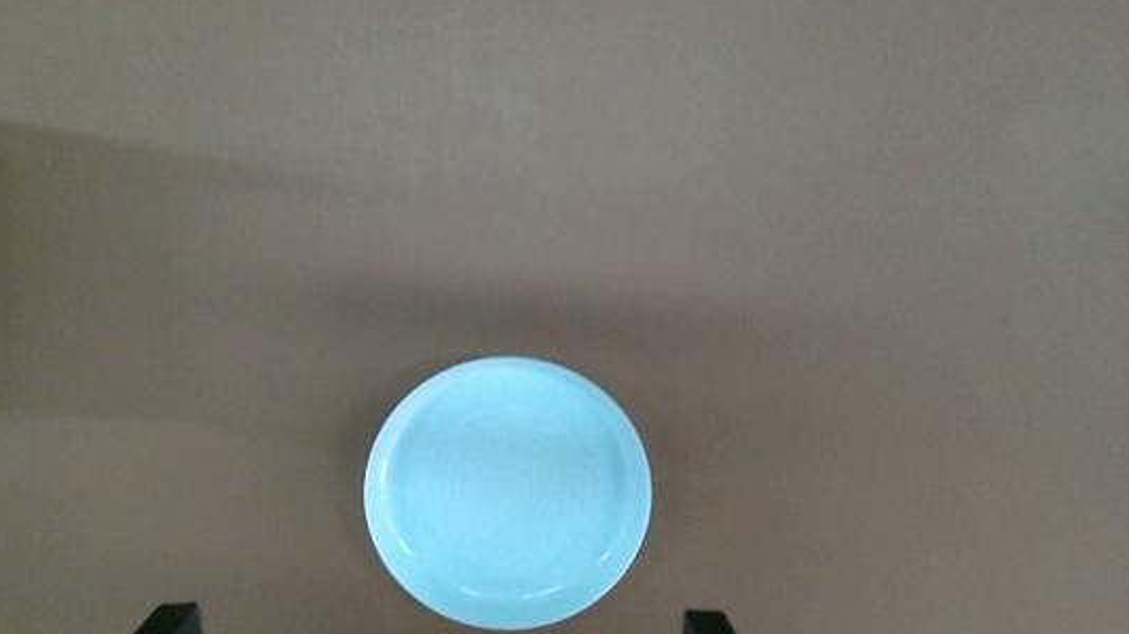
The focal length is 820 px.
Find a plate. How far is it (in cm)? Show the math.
Location: (506, 487)
Edges: (364, 493), (650, 493)
Span in the image = 650 − 364 = 286 px
True span ≈ 18.4 cm
Distance from the camera = focal length × true span ÷ span in the image = 820 × 18.4 ÷ 286 = 52.8 cm
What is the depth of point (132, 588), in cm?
55.6
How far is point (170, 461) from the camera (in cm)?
54.0
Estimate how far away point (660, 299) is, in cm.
51.7
